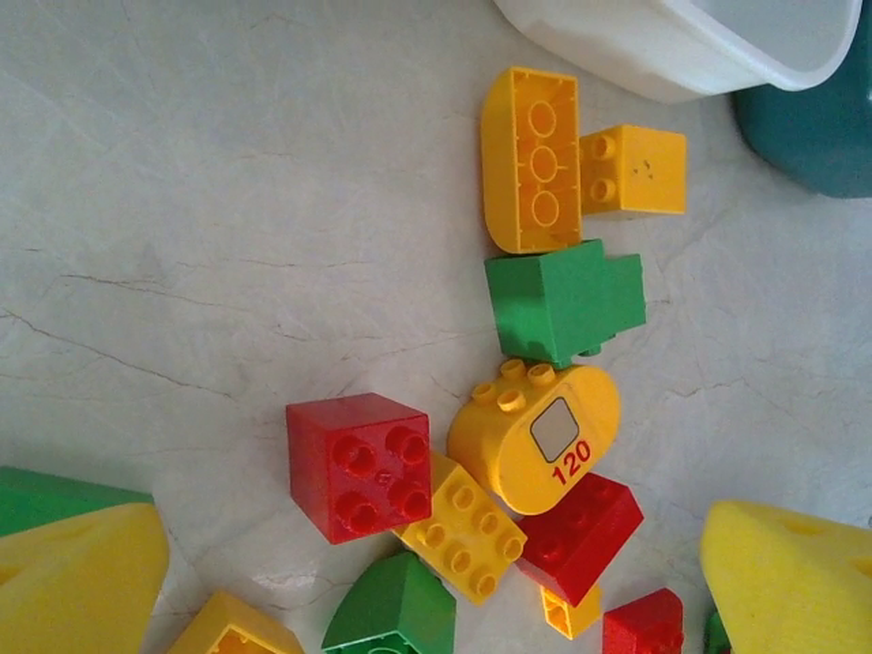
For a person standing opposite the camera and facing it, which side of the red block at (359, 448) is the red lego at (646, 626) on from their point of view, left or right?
left

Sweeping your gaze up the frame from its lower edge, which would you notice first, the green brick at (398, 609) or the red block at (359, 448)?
the green brick

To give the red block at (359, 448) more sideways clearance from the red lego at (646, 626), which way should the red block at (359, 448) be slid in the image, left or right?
left

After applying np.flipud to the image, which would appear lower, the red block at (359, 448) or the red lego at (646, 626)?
the red block

